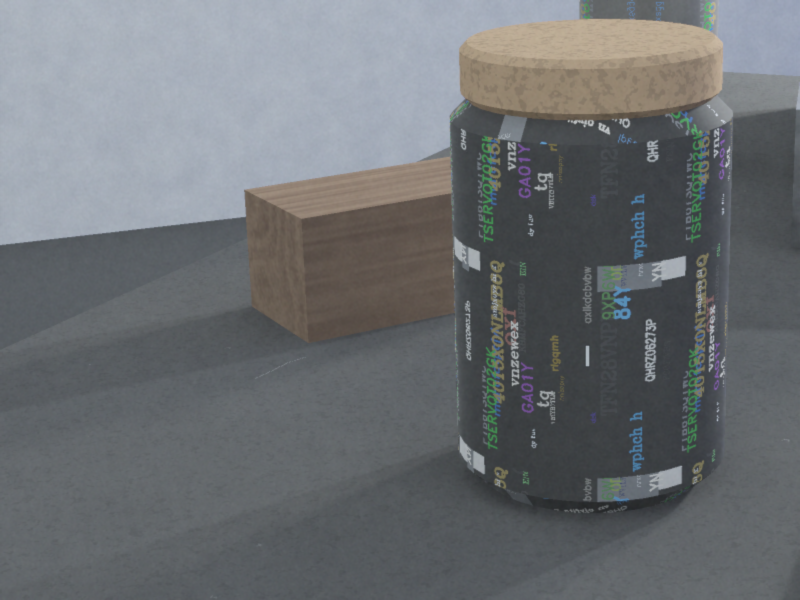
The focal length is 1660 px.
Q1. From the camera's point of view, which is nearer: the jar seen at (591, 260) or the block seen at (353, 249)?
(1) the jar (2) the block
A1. (1)

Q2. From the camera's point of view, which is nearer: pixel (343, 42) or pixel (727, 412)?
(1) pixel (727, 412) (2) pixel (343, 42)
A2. (1)

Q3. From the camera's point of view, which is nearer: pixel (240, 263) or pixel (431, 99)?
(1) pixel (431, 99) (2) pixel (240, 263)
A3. (2)

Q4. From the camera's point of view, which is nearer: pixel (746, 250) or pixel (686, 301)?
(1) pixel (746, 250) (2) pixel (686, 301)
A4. (2)

